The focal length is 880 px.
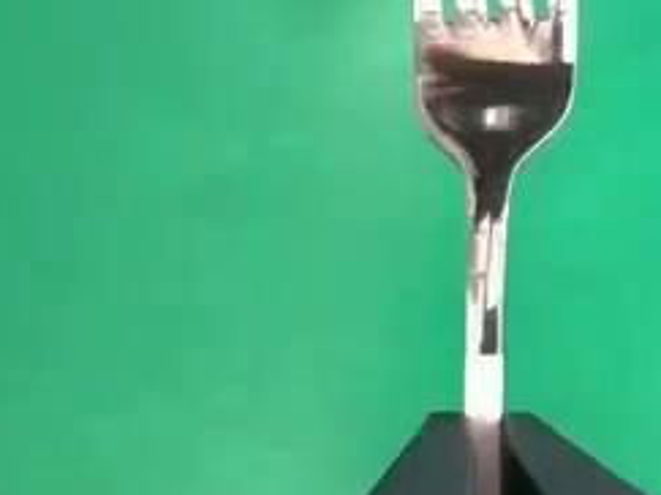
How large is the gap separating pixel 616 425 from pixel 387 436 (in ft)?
0.190

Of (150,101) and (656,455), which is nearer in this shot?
(656,455)

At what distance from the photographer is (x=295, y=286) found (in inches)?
9.11

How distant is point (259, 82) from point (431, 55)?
0.492 ft

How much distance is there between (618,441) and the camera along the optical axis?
0.703 ft

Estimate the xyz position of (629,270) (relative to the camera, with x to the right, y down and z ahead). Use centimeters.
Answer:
(8.0, 0.6, 23.0)

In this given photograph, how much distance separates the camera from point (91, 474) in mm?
215

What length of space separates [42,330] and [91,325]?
0.012 meters

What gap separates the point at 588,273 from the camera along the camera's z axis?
23.0cm

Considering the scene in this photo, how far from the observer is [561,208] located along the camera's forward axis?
237mm

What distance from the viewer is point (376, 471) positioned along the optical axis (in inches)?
8.41

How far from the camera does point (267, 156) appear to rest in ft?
0.803

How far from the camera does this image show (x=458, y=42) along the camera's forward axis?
0.107m

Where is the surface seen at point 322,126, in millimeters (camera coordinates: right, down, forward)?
(-1, -33, 248)

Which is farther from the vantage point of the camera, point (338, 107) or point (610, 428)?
point (338, 107)

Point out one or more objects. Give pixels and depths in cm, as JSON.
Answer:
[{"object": "silver fork", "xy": [488, 72], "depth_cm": 10.6}]

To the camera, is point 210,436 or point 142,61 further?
point 142,61

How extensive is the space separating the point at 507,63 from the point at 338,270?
0.431 ft
